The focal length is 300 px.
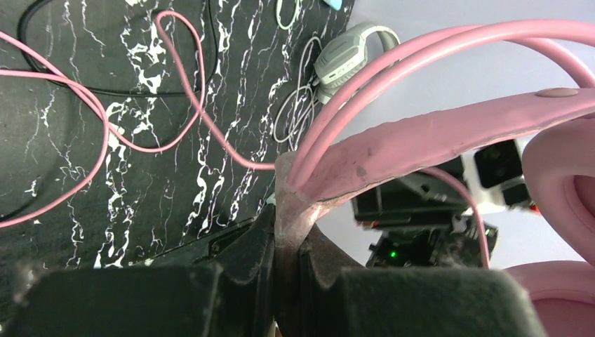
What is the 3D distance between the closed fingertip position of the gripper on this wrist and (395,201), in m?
0.158

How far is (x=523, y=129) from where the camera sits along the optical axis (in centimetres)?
9.9

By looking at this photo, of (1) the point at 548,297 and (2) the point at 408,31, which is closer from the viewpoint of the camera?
(1) the point at 548,297

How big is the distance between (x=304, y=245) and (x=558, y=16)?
0.779 metres

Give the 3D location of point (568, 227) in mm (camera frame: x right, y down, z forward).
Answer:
(147, 30, 160)

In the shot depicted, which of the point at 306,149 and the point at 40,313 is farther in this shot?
the point at 306,149

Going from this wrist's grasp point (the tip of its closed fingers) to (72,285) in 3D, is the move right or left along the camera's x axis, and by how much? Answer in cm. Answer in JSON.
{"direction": "left", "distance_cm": 2.1}

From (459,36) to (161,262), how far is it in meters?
0.468

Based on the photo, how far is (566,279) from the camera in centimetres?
18.2

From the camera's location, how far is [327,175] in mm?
106

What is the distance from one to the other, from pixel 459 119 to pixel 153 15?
1.020ft

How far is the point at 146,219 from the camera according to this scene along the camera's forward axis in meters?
0.394

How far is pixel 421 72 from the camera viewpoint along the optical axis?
0.698m

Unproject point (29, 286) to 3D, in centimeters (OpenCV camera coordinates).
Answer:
(-25.8, 11.3, 29.3)

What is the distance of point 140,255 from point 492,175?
423mm

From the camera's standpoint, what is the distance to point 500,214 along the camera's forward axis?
0.646 m

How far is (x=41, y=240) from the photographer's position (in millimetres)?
288

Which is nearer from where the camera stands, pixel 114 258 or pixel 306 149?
pixel 306 149

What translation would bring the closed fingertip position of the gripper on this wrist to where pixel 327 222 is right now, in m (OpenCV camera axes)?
(0.101, 0.124, 0.698)

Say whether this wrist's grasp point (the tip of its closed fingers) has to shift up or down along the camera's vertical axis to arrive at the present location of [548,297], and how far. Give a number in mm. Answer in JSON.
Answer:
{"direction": "down", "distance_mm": 59}

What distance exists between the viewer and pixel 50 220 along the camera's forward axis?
11.35 inches

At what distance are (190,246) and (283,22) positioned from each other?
0.397 m

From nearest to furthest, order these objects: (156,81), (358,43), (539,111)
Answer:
(539,111) < (156,81) < (358,43)

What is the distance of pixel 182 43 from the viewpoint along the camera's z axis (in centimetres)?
34.4

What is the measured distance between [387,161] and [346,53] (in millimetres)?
536

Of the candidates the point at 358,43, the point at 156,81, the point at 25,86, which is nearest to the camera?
the point at 25,86

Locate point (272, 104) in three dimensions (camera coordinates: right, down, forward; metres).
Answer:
(-0.036, -0.123, 0.556)
